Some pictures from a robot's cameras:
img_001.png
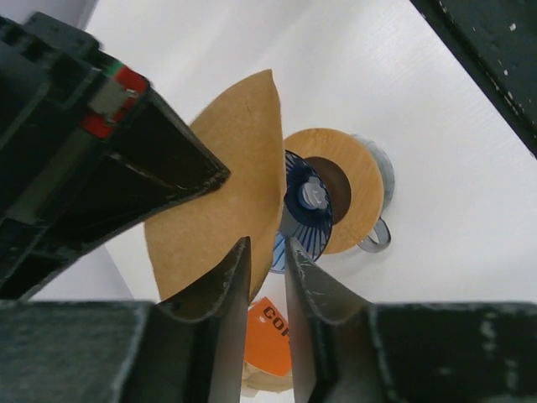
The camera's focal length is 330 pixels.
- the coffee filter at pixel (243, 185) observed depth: 6.5 inches
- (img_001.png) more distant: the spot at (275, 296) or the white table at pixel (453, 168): the spot at (275, 296)
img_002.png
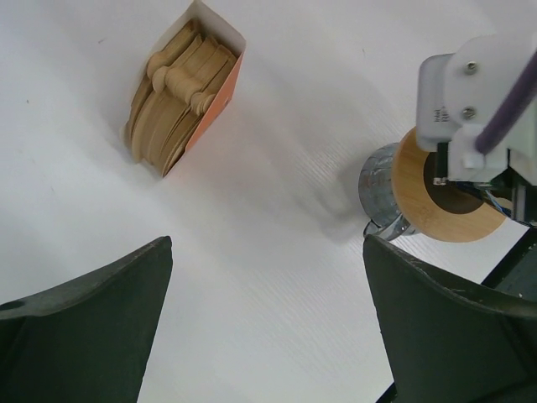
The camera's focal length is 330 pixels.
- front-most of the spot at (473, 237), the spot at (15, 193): the spot at (473, 237)
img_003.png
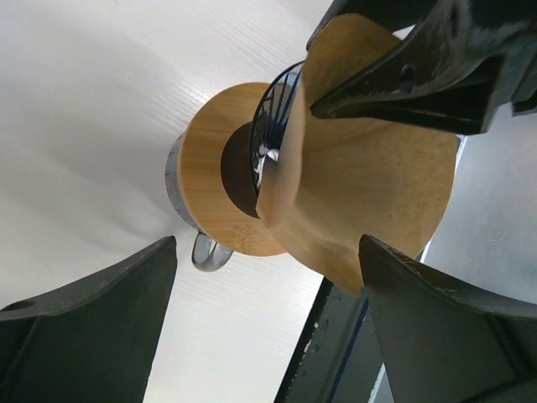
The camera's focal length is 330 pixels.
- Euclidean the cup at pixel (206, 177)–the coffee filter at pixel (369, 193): 3.9 inches
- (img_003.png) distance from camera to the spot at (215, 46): 12.4 inches
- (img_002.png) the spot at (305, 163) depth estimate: 15.3 inches
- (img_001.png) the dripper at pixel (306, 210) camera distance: 12.2 inches
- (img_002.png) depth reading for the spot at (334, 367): 14.7 inches
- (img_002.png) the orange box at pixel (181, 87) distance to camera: 10.7 inches
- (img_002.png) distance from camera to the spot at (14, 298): 13.4 inches
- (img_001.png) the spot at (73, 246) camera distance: 4.4 inches
